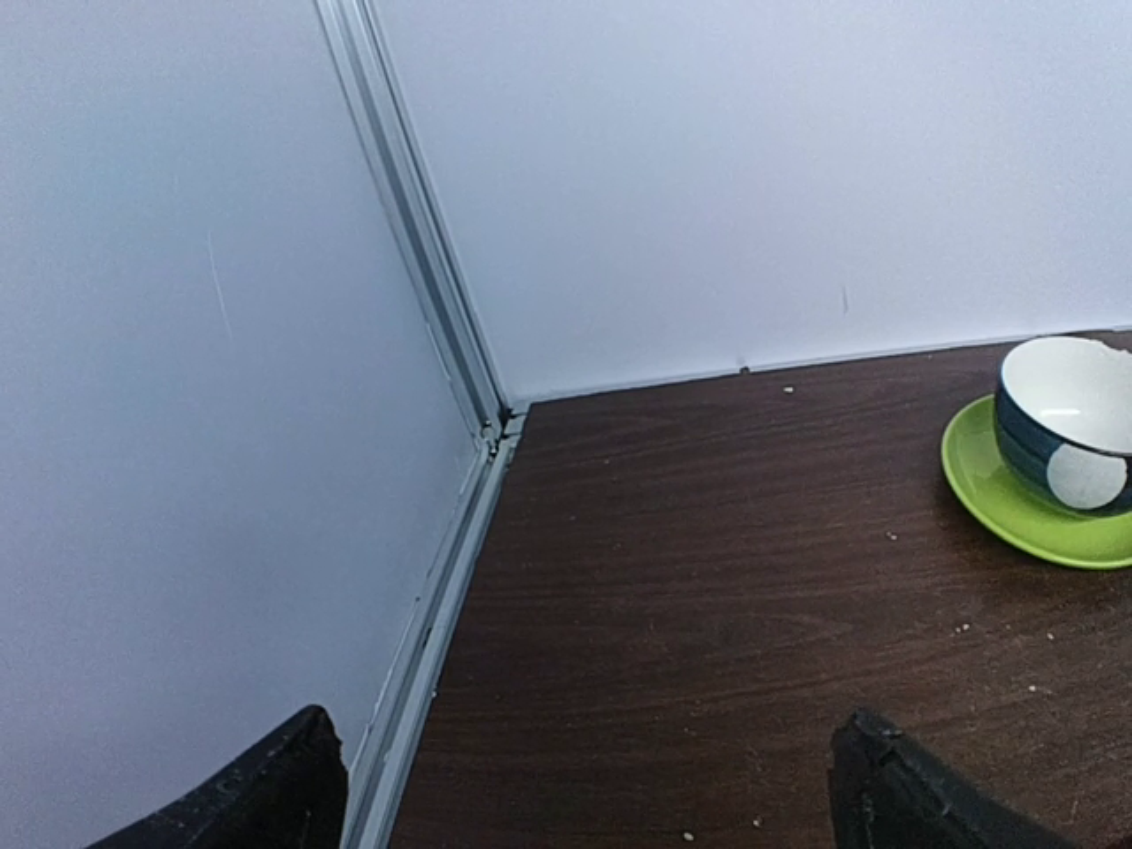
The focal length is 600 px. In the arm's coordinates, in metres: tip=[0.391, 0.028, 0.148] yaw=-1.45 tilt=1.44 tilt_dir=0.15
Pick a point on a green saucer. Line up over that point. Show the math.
Green saucer: at (1058, 538)
Spot straight below the gripper: below the picture
Offset right in the picture: about 0.215 m
Offset up in the picture: about 0.122 m
Picture right, in the arm's axes = (cos(yaw), sin(yaw)) = (cos(-1.45), sin(-1.45)) = (0.121, -0.993)
Picture up, in the arm's axes = (-sin(yaw), cos(yaw)) = (0.993, 0.121)
Move = offset right * picture right + offset up * picture up = 0.215 * (0.121, -0.993) + 0.122 * (0.993, 0.121) = (0.147, -0.199) m
New position = tip + move = (0.391, 0.028) + (0.147, -0.199) = (0.538, -0.171) m
Distance to move = sqrt(0.147^2 + (-0.199)^2) = 0.247 m
Lined up before moving (within 0.02 m)? 0.247 >= 0.02, so no
